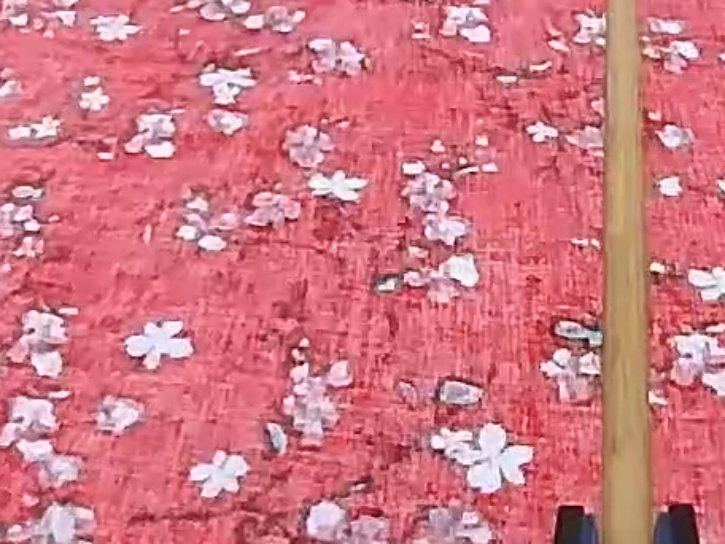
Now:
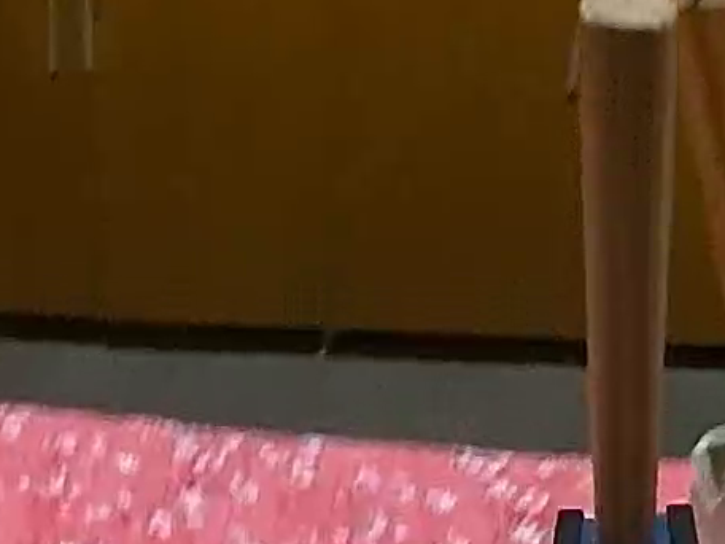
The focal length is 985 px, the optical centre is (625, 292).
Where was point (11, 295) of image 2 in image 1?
out of view
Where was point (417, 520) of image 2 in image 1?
out of view
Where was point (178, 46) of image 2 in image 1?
out of view
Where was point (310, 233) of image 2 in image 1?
out of view
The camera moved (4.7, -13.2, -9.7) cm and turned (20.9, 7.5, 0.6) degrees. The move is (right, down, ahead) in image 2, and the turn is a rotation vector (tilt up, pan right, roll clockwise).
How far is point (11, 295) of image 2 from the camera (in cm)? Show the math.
In image 1: out of view, so can't triangulate
Depth by eye ≈ 137.3 cm
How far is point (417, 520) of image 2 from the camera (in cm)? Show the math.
In image 1: out of view, so can't triangulate
Depth by eye ≈ 40.1 cm
